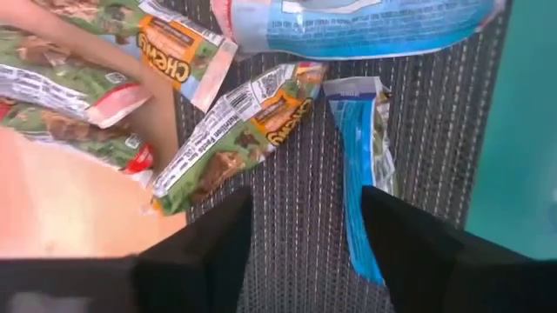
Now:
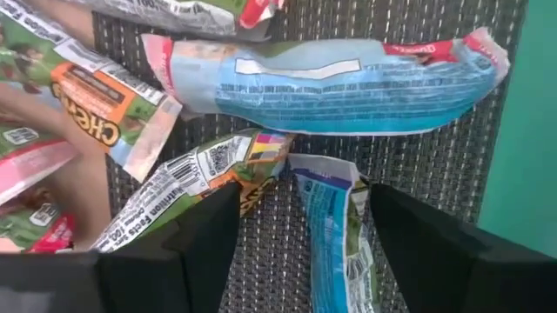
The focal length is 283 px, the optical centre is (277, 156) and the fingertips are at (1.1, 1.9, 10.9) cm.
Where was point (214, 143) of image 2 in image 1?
[265, 73]
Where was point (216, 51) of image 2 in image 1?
out of view
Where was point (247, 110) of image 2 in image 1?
[292, 43]
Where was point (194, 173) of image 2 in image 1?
[249, 99]
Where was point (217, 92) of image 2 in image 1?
[268, 29]
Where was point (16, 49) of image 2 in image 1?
[112, 8]
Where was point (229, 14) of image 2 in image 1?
out of view
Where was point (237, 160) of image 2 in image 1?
[286, 79]
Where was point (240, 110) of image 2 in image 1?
[286, 44]
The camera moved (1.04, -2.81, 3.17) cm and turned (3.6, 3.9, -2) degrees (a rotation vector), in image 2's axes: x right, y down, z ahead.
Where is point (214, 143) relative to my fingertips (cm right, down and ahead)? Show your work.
In image 1: (265, 73)
Lens distortion: small
With the camera's turn undone = (265, 73) rotated by (-3.6, -3.9, 2) degrees = (249, 91)
Shift in y = 91 - 143 = -52 px
Pixels from centre = 91 - 156 = -65 px
Depth = (focal length · move down - pixels from centre · move ahead) / shift = (283 · (-2.81) - (-65) · 3.17) / (-52) = (-795.23 - (-206.05)) / (-52) = -589.18 / (-52) = 11.3 cm
Right of the camera = (x - centre x) · depth / focal length = (214 - 277) · 11.3 / 283 = -2.5 cm
Down from the camera = (y - centre y) · depth / focal length = (143 - 156) · 11.3 / 283 = -0.5 cm
From the fingertips = (right, down, depth) - fingertips = (-2.5, -0.5, 11.3) - (1.1, 1.9, 10.9) = (-3.6, -2.4, 0.4) cm
Would closing now pinch that exact spot? no
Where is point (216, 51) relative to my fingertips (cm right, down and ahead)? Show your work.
In image 1: out of view, so can't triangulate
Estimated depth ≈ 10.0 cm
Right of the camera = (x - centre x) · depth / focal length = (216 - 277) · 10.0 / 283 = -2.2 cm
Down from the camera = (y - centre y) · depth / focal length = (51 - 156) · 10.0 / 283 = -3.7 cm
From the fingertips = (right, down, depth) - fingertips = (-2.2, -3.7, 10.0) - (1.1, 1.9, 10.9) = (-3.3, -5.6, -0.9) cm
Would closing now pinch that exact spot? no
